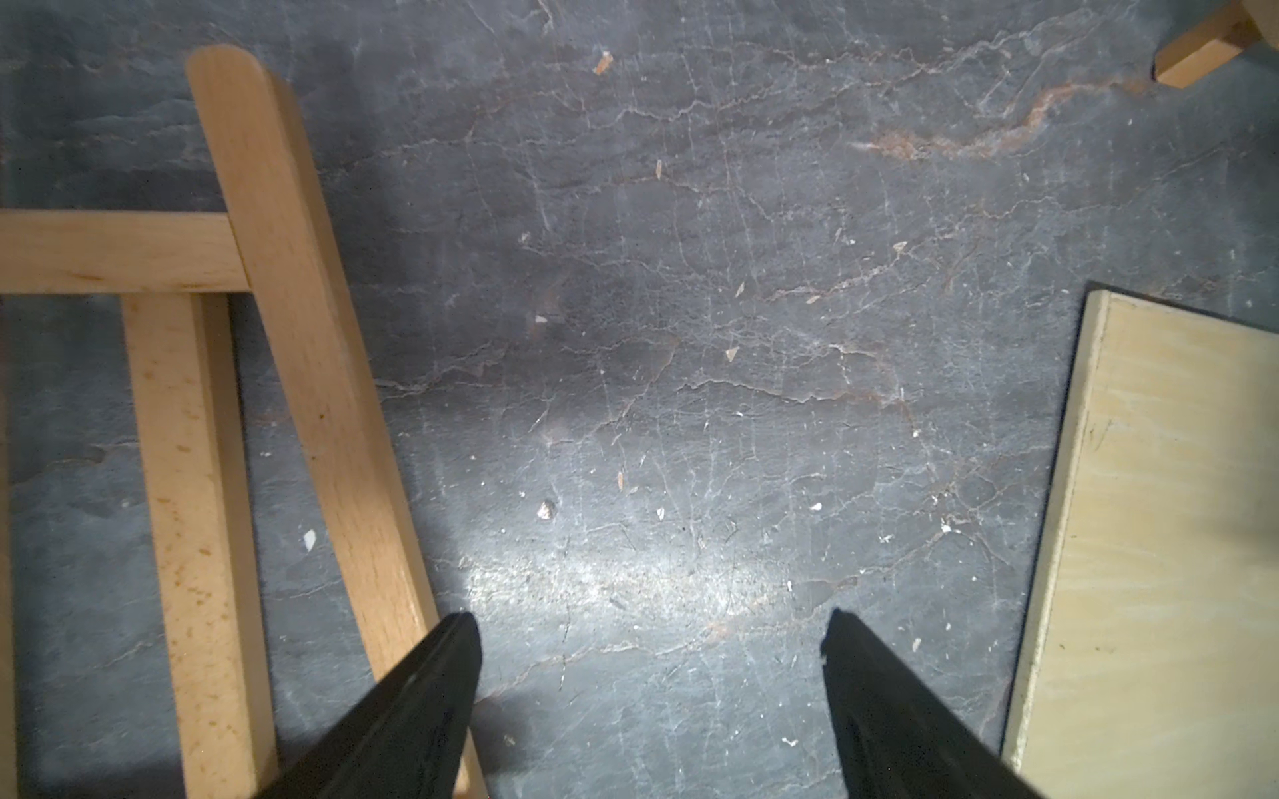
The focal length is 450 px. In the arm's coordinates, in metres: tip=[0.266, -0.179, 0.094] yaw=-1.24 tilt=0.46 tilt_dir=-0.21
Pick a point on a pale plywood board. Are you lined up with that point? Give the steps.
Pale plywood board: pixel (1143, 711)
Spot straight below the gripper: (595, 510)
Offset right in the picture ~ 0.294 m
Offset up in the picture ~ -0.126 m
Picture right, in the arm's axes = (cos(yaw), sin(yaw)) = (cos(-1.24), sin(-1.24)) = (0.325, -0.946)
Picture up, in the arm's axes = (-sin(yaw), cos(yaw)) = (0.946, 0.325)
Move = offset right * picture right + offset up * picture up = 0.294 * (0.325, -0.946) + (-0.126) * (0.946, 0.325) = (-0.024, -0.319) m
Goal = tip + move = (0.266, -0.179) + (-0.024, -0.319) = (0.242, -0.498) m
Distance to move = sqrt((-0.024)**2 + (-0.319)**2) = 0.320 m
Lined up (within 0.02 m)? 0.320 >= 0.02, so no
